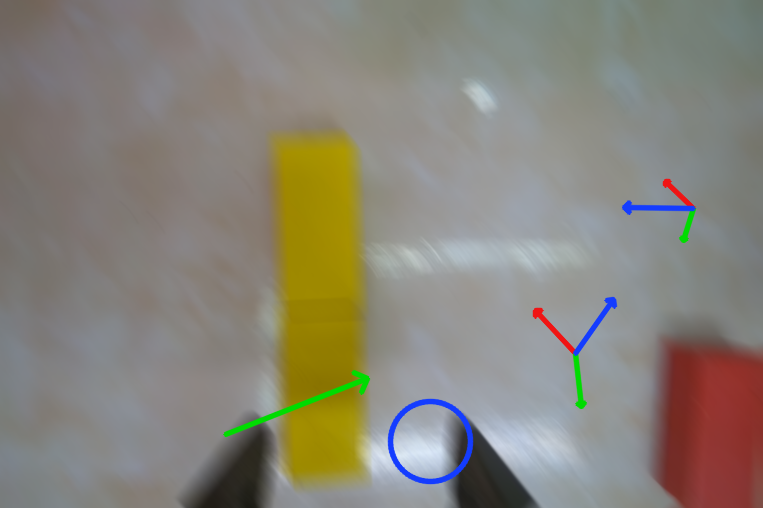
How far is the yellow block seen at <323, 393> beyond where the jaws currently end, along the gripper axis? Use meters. 0.028 meters from the fingertips.
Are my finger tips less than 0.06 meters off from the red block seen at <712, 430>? no
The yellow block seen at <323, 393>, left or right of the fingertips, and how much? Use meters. I'd say 0.015 meters to the left.
